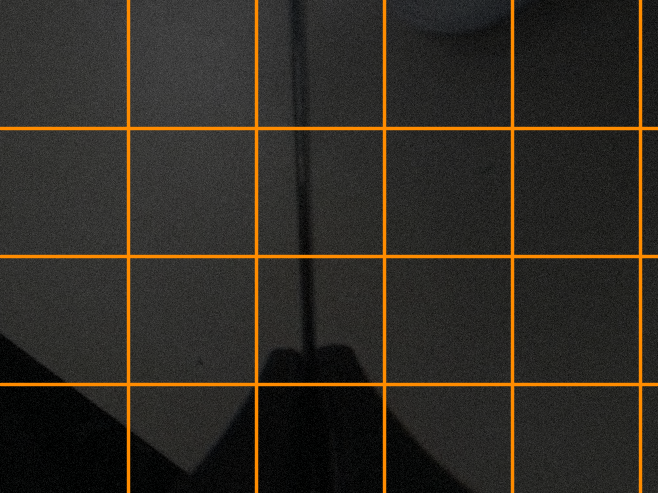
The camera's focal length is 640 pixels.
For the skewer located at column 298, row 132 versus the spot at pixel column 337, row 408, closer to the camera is the spot at pixel column 337, row 408.
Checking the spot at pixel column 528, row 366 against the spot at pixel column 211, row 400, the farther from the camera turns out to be the spot at pixel column 211, row 400.
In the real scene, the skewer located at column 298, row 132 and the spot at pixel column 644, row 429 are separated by 5.9 inches, point to point.
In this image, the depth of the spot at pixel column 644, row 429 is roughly 7.5 inches.
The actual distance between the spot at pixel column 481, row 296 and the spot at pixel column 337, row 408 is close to 5.1 inches.
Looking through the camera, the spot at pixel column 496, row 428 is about 8.4 inches away.
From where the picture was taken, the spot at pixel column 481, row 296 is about 8.4 inches away.
